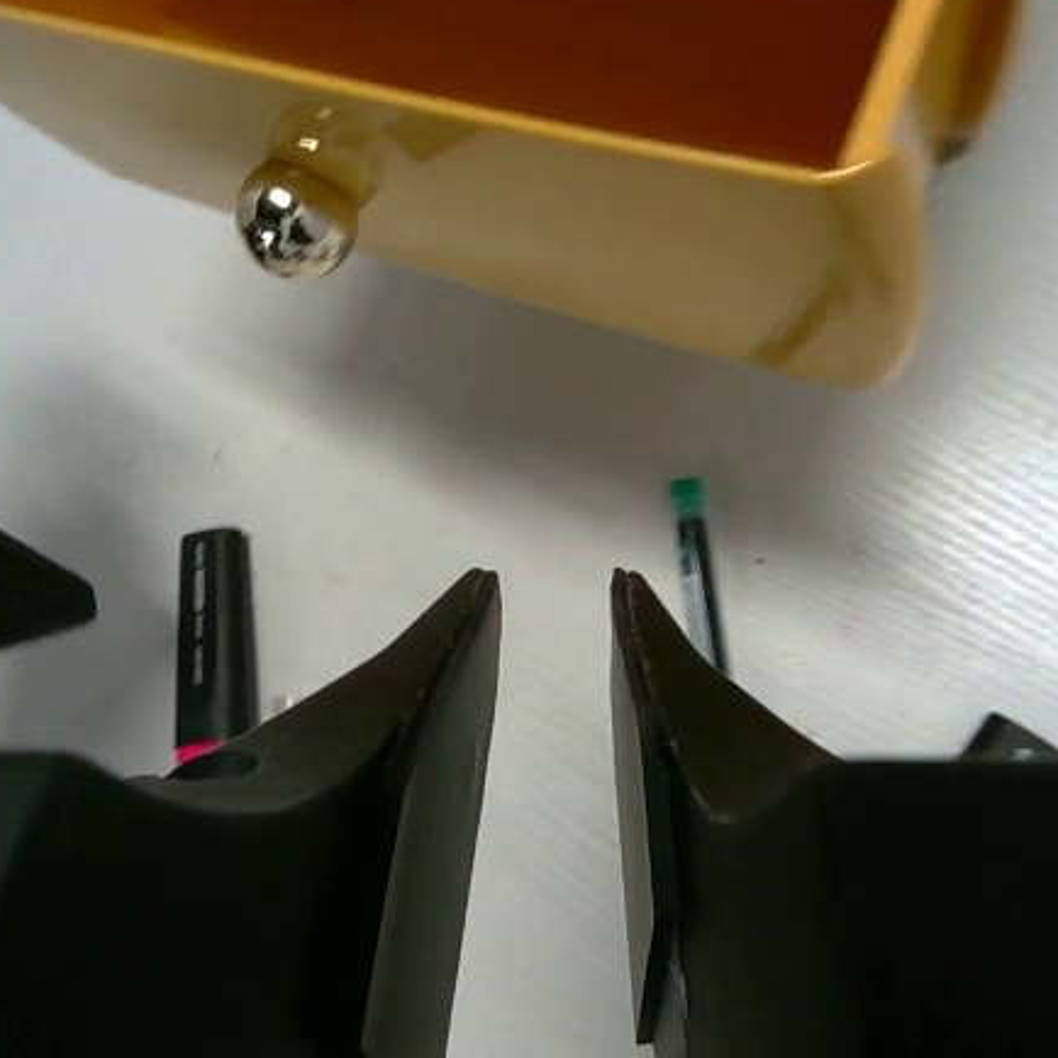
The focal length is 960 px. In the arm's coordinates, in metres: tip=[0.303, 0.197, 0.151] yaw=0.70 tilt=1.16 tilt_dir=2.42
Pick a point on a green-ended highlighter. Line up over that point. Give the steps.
Green-ended highlighter: pixel (698, 583)
Spot straight below the gripper: (722, 659)
Gap right in the image ~ -0.006 m
Gap up in the image ~ 0.022 m
Image right, in the arm's axes = (cos(yaw), sin(yaw)) = (cos(0.70), sin(0.70)) = (0.765, 0.644)
Image up, in the arm's axes = (-sin(yaw), cos(yaw)) = (-0.644, 0.765)
Move = gap right * image right + gap up * image up = -0.006 * (0.765, 0.644) + 0.022 * (-0.644, 0.765) = (-0.019, 0.013) m
Target = tip + move = (0.303, 0.197) + (-0.019, 0.013) = (0.284, 0.210) m
Length of the move = sqrt((-0.019)**2 + 0.013**2) = 0.023 m
Already lined up (within 0.02 m)? 0.023 >= 0.02, so no
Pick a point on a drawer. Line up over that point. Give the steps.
Drawer: pixel (649, 113)
Spot straight below the gripper: (722, 659)
Gap right in the image ~ 0.004 m
Gap up in the image ~ 0.116 m
Image right, in the arm's axes = (cos(yaw), sin(yaw)) = (cos(0.70), sin(0.70)) = (0.765, 0.644)
Image up, in the arm's axes = (-sin(yaw), cos(yaw)) = (-0.644, 0.765)
Move = gap right * image right + gap up * image up = 0.004 * (0.765, 0.644) + 0.116 * (-0.644, 0.765) = (-0.072, 0.091) m
Target = tip + move = (0.303, 0.197) + (-0.072, 0.091) = (0.231, 0.288) m
Length of the move = sqrt((-0.072)**2 + 0.091**2) = 0.116 m
Already lined up (within 0.02 m)? 0.116 >= 0.02, so no
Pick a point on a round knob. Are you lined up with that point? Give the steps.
Round knob: pixel (296, 218)
Spot straight below the gripper: (722, 659)
Gap right in the image ~ -0.049 m
Gap up in the image ~ 0.070 m
Image right, in the arm's axes = (cos(yaw), sin(yaw)) = (cos(0.70), sin(0.70)) = (0.765, 0.644)
Image up, in the arm's axes = (-sin(yaw), cos(yaw)) = (-0.644, 0.765)
Move = gap right * image right + gap up * image up = -0.049 * (0.765, 0.644) + 0.070 * (-0.644, 0.765) = (-0.083, 0.022) m
Target = tip + move = (0.303, 0.197) + (-0.083, 0.022) = (0.220, 0.219) m
Length of the move = sqrt((-0.083)**2 + 0.022**2) = 0.086 m
Lined up (within 0.02 m)? 0.086 >= 0.02, so no
